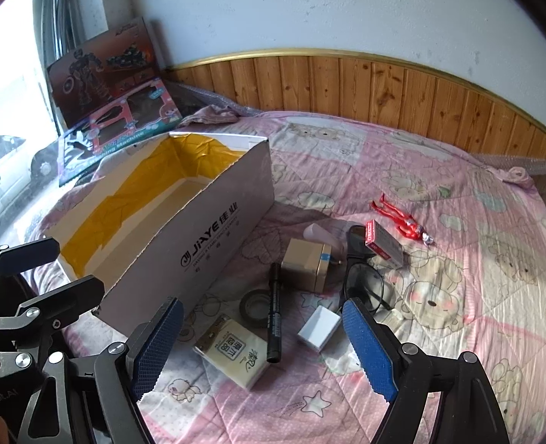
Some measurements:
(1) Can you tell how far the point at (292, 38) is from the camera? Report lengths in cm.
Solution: 54
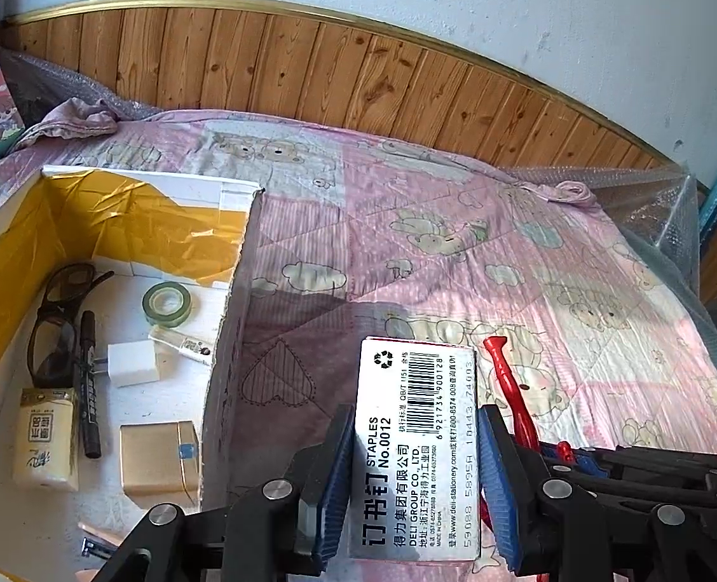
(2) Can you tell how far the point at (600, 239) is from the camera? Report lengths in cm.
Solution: 71
